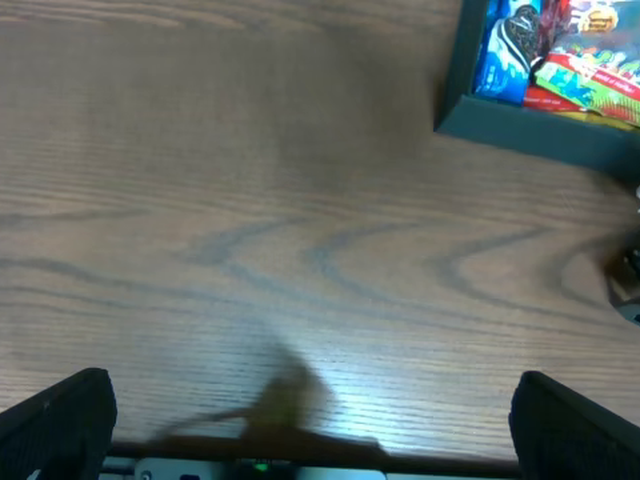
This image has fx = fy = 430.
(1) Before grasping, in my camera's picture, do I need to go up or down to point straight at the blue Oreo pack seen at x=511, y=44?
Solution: Up
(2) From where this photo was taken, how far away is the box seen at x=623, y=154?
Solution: 34.7 centimeters
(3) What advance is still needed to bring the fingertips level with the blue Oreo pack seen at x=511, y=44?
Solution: 27.1 centimeters
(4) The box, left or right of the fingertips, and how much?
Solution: Right by 25.5 centimeters
